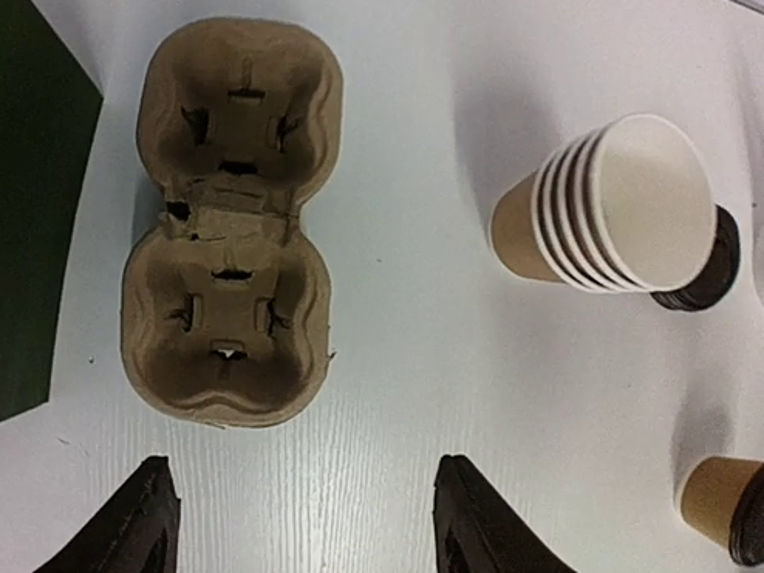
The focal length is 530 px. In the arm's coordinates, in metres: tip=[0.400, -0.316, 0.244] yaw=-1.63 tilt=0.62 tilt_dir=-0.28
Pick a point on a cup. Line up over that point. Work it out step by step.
Cup: at (721, 507)
Spot straight below the gripper: (256, 363)
Gap right in the image ~ 0.344 m
Gap up in the image ~ -0.141 m
Image right, in the arm's axes = (cos(yaw), sin(yaw)) = (cos(-1.63), sin(-1.63)) = (-0.059, -0.998)
Image up, in the arm's axes = (-sin(yaw), cos(yaw)) = (0.998, -0.059)
Move = gap right * image right + gap up * image up = 0.344 * (-0.059, -0.998) + (-0.141) * (0.998, -0.059) = (-0.161, -0.335) m
Target = tip + move = (0.400, -0.316) + (-0.161, -0.335) = (0.239, -0.651) m
Length of the move = sqrt((-0.161)**2 + (-0.335)**2) = 0.372 m
Lined up before moving (within 0.02 m)? 0.372 >= 0.02, so no
